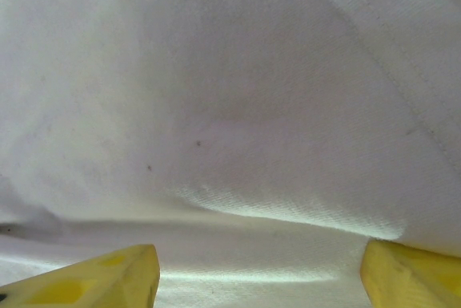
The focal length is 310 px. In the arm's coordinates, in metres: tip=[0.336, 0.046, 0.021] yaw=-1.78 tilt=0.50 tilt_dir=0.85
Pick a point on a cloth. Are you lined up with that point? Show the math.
Cloth: pixel (241, 102)
Spot straight below the gripper: (277, 241)
Error right in the image ≈ -0.010 m
Error up in the image ≈ 0.045 m
Image right, in the arm's axes = (cos(yaw), sin(yaw)) = (cos(-1.78), sin(-1.78)) = (-0.208, -0.978)
Image up, in the arm's axes = (-sin(yaw), cos(yaw)) = (0.978, -0.208)
Move = error right * image right + error up * image up = -0.010 * (-0.208, -0.978) + 0.045 * (0.978, -0.208) = (0.046, 0.000) m
Goal = tip + move = (0.336, 0.046) + (0.046, 0.000) = (0.382, 0.046) m
Distance to move = sqrt(0.046^2 + 0.000^2) = 0.046 m
Lined up (within 0.02 m)? 0.046 >= 0.02, so no
